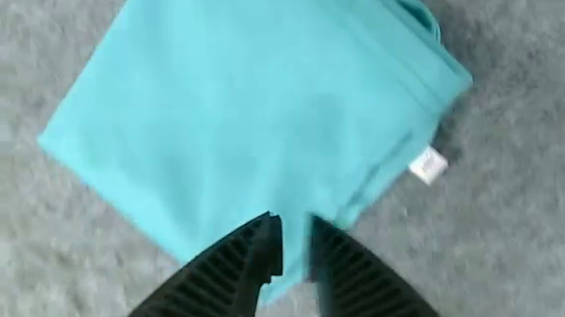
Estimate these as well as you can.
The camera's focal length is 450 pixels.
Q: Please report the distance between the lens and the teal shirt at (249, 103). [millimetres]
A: 201mm from the camera.
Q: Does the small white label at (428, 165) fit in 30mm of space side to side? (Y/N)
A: Y
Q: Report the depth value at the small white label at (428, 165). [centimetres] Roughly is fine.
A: Roughly 21cm.
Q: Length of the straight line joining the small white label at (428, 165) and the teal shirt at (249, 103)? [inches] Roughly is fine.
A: The distance is about 3in.
